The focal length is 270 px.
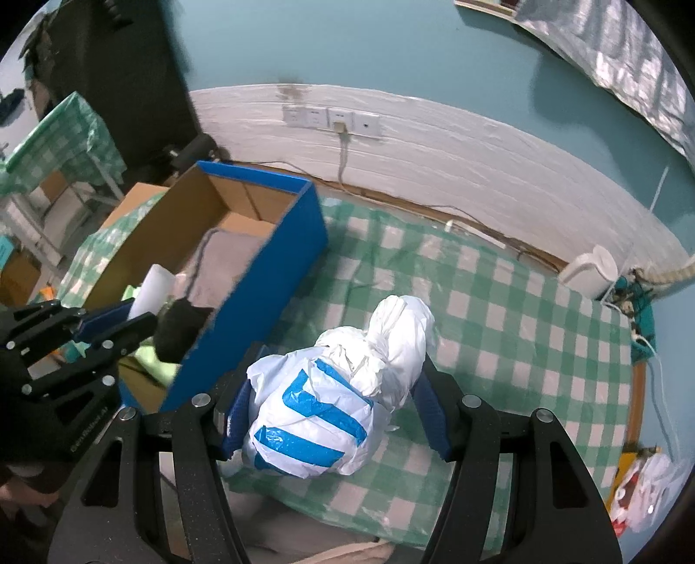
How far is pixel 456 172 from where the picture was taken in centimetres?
70.0

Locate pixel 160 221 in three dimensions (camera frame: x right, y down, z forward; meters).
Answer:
(-0.261, -0.090, 0.331)

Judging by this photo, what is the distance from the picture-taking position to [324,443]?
0.231ft

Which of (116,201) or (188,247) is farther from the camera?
(116,201)

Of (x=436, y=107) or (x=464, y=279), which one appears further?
(x=436, y=107)

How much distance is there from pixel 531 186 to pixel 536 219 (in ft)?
0.418

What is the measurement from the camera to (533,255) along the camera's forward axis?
0.761 meters

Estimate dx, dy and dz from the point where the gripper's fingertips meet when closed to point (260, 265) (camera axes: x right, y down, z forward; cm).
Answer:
(-7.1, -5.1, 11.3)

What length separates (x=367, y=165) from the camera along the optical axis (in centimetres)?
83.6

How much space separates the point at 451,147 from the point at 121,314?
796 mm

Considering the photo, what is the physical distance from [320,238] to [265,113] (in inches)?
29.47

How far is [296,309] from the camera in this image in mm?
322

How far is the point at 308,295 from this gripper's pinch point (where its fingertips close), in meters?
0.206

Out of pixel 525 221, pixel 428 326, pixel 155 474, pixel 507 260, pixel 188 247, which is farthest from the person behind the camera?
pixel 525 221

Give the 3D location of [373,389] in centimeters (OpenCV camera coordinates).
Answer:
(1.2, 3.4, 7.9)

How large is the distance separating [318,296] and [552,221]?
2.610ft

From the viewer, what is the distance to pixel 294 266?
0.306 metres

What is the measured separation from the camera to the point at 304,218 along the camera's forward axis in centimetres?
28.6

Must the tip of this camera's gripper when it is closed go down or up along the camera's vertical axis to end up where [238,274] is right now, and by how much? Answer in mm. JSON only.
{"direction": "up", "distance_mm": 45}

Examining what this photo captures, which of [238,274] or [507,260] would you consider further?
[507,260]

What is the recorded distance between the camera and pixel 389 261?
1.175ft

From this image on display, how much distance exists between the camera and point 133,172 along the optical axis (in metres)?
0.772

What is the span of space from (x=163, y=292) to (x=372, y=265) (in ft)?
0.859

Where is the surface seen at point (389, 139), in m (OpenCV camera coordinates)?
(0.160, -0.424, 0.715)

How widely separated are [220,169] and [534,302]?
49.7 cm

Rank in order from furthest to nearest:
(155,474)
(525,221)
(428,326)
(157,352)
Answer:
(525,221), (157,352), (428,326), (155,474)

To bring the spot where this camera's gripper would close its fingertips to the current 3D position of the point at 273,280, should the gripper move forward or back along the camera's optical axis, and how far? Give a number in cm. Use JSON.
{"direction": "forward", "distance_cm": 14.4}
